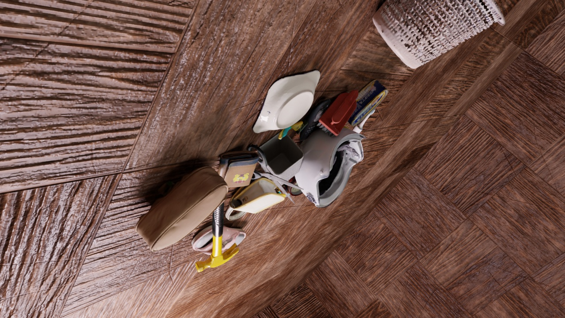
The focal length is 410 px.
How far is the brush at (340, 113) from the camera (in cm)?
106.2
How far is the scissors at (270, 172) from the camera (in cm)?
97.4
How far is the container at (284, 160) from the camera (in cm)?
104.2
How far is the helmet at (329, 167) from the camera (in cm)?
116.6
